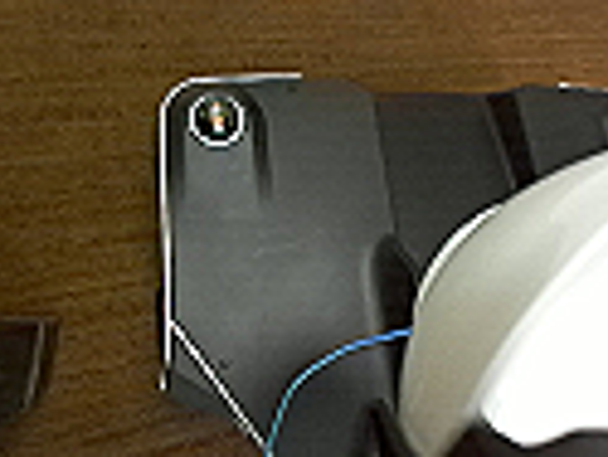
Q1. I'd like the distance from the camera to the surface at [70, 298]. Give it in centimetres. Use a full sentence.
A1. The camera is separated from the surface at [70, 298] by 65.3 cm.

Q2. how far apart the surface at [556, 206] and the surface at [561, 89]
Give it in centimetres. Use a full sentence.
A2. Measured point to point, the surface at [556, 206] and the surface at [561, 89] are 53.0 cm apart.

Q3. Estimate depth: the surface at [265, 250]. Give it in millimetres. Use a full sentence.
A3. The range from the camera to the surface at [265, 250] is 424 mm.

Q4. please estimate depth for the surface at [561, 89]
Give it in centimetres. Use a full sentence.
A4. Relative to the camera, the surface at [561, 89] sits at a depth of 55.4 cm.

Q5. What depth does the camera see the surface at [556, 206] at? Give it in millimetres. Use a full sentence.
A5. Relative to the camera, the surface at [556, 206] sits at a depth of 126 mm.

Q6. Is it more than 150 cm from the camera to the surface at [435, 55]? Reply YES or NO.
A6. NO.

